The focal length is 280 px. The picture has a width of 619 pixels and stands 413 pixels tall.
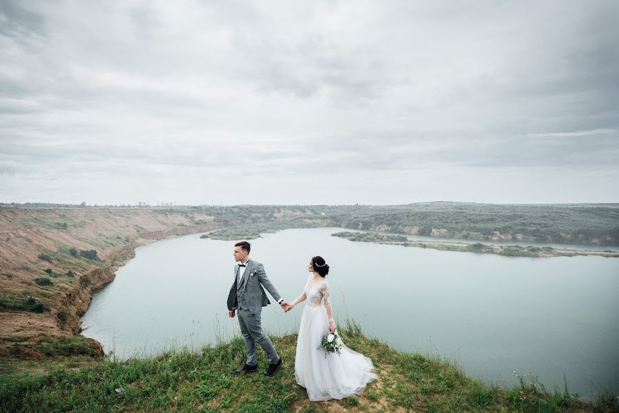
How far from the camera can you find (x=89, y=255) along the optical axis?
2550 centimetres

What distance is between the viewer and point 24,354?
8.20 m

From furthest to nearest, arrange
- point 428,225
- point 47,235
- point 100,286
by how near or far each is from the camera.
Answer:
point 428,225 → point 47,235 → point 100,286

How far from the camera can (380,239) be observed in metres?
48.0

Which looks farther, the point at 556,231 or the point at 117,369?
the point at 556,231

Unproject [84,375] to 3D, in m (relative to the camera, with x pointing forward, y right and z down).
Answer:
(5.01, -4.03, 3.03)

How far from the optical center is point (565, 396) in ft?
14.5

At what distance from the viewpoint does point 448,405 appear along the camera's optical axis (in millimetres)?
4402

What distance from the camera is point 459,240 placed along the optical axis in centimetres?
4944

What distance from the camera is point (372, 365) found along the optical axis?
5531 mm

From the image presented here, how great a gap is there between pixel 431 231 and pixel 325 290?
2254 inches

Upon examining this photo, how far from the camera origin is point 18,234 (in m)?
21.7

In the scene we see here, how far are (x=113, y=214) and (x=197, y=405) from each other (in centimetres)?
5664

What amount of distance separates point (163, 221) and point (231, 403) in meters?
62.8

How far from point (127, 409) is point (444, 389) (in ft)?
17.0

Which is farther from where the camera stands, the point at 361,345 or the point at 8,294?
the point at 8,294

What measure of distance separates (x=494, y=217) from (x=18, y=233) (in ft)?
227

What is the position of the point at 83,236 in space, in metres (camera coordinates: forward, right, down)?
(31.97, -25.82, 3.42)

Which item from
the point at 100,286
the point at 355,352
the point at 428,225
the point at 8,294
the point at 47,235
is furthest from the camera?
the point at 428,225

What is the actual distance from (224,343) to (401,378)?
3.85m

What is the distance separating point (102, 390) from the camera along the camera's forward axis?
4.57 metres

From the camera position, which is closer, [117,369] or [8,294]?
[117,369]

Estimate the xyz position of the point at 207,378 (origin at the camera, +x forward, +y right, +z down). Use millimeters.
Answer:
(5016, -1828, 3093)
